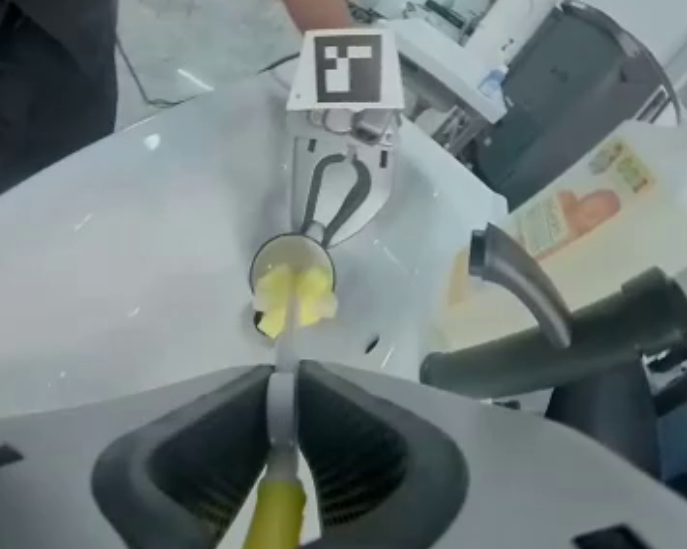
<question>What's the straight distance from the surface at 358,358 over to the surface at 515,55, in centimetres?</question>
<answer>181.8</answer>
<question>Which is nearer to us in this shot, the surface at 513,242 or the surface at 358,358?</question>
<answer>surface at 513,242</answer>
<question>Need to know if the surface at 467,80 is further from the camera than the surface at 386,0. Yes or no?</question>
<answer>No.</answer>
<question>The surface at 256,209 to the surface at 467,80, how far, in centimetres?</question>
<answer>85.5</answer>
